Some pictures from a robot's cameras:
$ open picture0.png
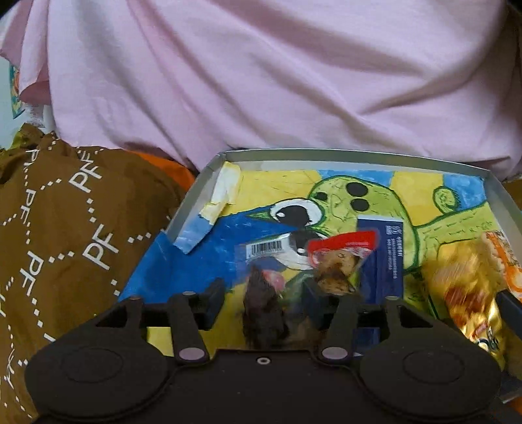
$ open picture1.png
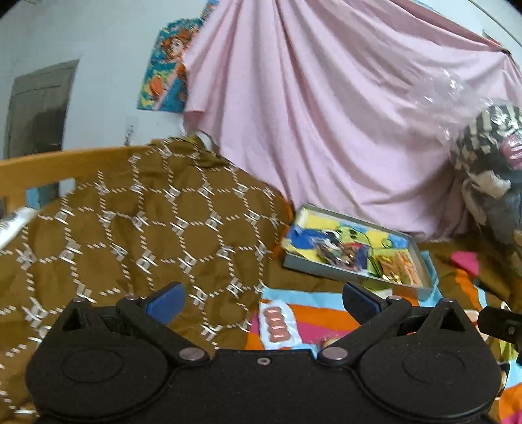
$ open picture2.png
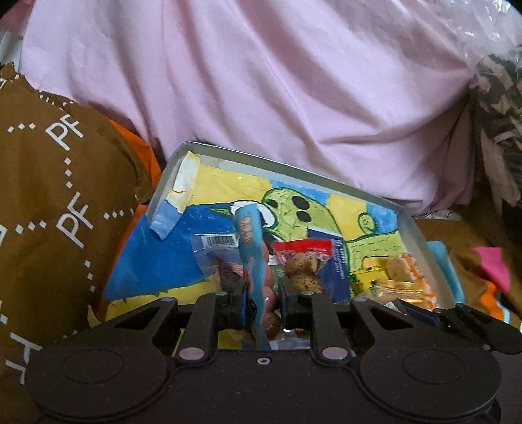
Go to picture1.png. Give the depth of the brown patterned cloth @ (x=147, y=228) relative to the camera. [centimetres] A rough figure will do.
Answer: About 38cm from the camera.
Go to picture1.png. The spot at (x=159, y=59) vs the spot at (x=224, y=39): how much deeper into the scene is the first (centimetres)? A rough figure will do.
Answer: About 10cm further away.
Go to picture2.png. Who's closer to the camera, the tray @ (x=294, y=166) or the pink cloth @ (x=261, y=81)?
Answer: That would be the pink cloth.
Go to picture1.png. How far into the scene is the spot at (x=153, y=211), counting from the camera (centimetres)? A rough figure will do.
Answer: About 41cm.
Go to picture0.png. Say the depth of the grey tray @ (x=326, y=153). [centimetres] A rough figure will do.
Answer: Approximately 26cm.
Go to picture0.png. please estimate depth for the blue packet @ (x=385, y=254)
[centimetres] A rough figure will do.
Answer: The blue packet @ (x=385, y=254) sits about 18cm away.
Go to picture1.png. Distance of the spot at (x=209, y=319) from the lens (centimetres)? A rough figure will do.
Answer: It's roughly 35cm from the lens.
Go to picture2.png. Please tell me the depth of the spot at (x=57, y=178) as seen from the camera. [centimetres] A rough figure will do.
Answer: Around 12cm.
